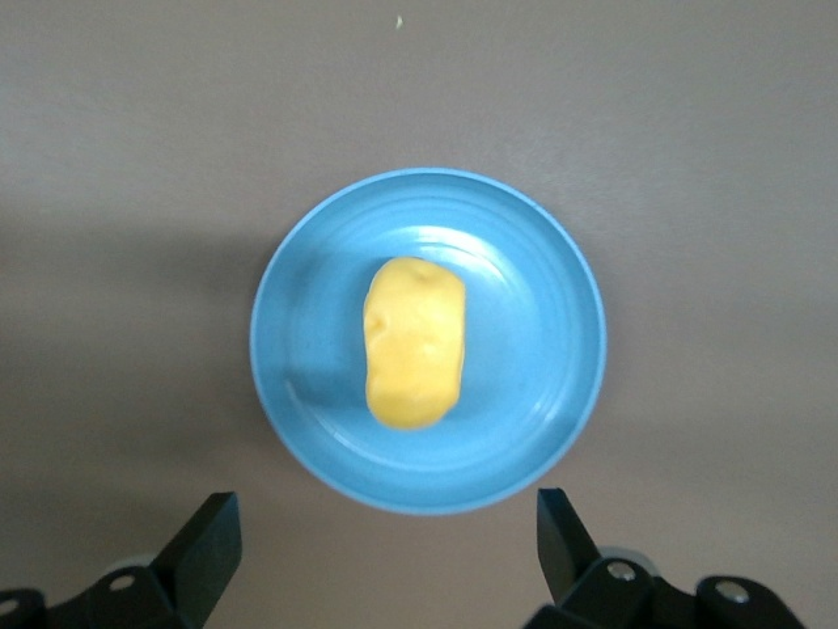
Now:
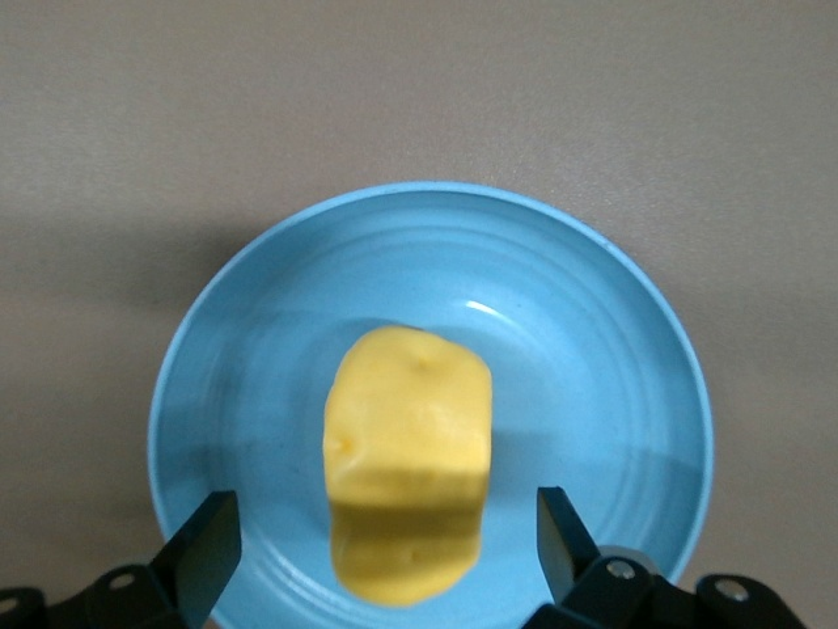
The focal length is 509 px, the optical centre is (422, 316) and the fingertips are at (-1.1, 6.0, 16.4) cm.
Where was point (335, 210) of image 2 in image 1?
[367, 186]
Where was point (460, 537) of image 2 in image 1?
[447, 380]
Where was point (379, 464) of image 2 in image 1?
[398, 334]
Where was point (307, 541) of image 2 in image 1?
[346, 407]
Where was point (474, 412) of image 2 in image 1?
[454, 305]
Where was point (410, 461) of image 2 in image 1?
[416, 332]
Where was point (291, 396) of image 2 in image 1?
[337, 309]
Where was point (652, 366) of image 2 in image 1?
[570, 287]
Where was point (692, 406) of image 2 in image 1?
[593, 312]
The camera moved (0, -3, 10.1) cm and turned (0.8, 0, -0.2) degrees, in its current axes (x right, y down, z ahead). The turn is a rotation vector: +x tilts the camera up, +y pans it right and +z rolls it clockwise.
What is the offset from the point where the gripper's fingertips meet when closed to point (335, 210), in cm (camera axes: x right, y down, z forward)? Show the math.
Same point in image 1: (367, 186)
Lens distortion: small
Corrected for the turn = (367, 186) rotated by (-0.8, 0, 0.2) degrees = (368, 193)
Parallax in x = 368 - 335 = 33 px
Pixels from centre = 368 - 422 = -54 px
Depth = (focal length * move right - pixels from centre * move ahead) / parallax = (509 * 0 - (-54) * 10.1) / 33 = (0 - (-545.4)) / 33 = 545.4 / 33 = 16.5 cm
Right of the camera = (x - centre x) * depth / focal length = (335 - 422) * 16.5 / 509 = -2.8 cm
Down from the camera = (y - centre y) * depth / focal length = (210 - 316) * 16.5 / 509 = -3.4 cm
Offset = (right, down, depth) - fingertips = (-2.8, -3.4, 16.5) - (-1.1, 6.0, 16.4) = (-1.7, -9.4, 0.1) cm
Between the fingers? no
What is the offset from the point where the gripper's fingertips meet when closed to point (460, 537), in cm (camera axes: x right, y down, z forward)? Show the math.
Same point in image 1: (447, 380)
Lens distortion: small
Corrected for the turn = (447, 380) rotated by (-0.8, 0, 0.2) degrees = (447, 387)
Parallax in y = 387 - 537 = -150 px
Pixels from centre = 387 - 316 = 71 px
Depth = (focal length * move down - pixels from centre * move ahead) / parallax = (509 * (-3) - 71 * 10.1) / (-150) = (-1527 - 717.1) / (-150) = -2244.1 / (-150) = 15.0 cm
Right of the camera = (x - centre x) * depth / focal length = (460 - 422) * 15.0 / 509 = 1.1 cm
Down from the camera = (y - centre y) * depth / focal length = (537 - 316) * 15.0 / 509 = 6.5 cm
Offset = (right, down, depth) - fingertips = (1.1, 6.5, 15.0) - (-1.1, 6.0, 16.4) = (2.2, 0.5, -1.4) cm
Between the fingers? maybe
